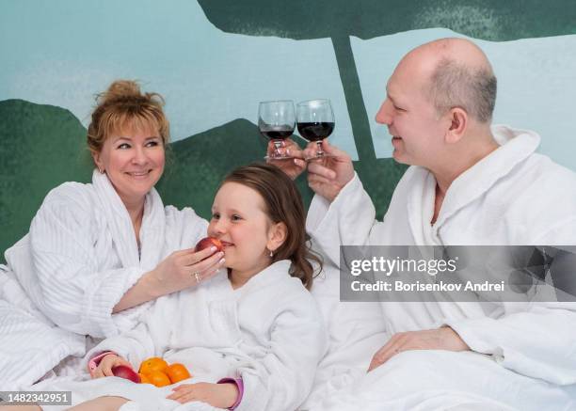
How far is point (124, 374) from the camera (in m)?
2.404
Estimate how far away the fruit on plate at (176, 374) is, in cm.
244.3
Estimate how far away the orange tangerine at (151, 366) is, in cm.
246.7
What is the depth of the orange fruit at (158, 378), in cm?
240.8
